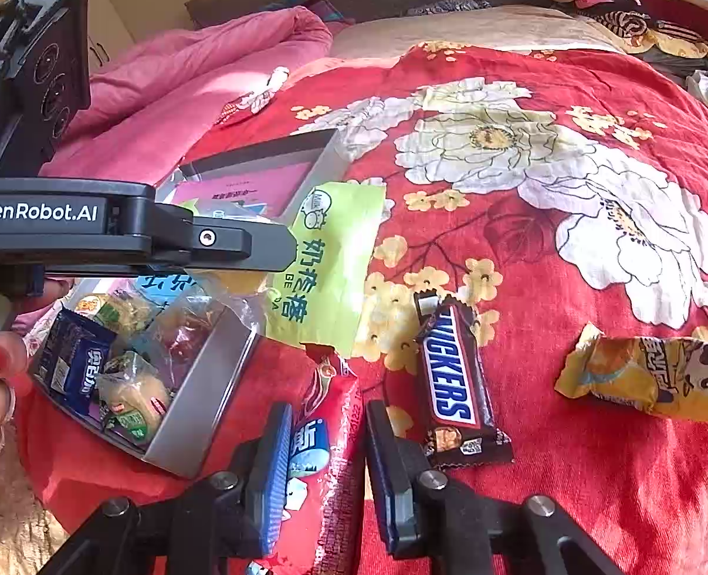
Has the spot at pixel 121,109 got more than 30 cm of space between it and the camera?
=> Yes.
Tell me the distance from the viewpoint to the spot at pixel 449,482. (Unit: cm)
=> Approximately 7.2 cm.
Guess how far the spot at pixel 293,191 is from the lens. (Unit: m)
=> Approximately 0.308 m.
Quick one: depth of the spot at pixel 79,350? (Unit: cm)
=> Approximately 19.2 cm.
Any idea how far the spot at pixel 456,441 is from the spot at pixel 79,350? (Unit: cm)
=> Approximately 23.9 cm.
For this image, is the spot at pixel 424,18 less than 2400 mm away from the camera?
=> Yes.
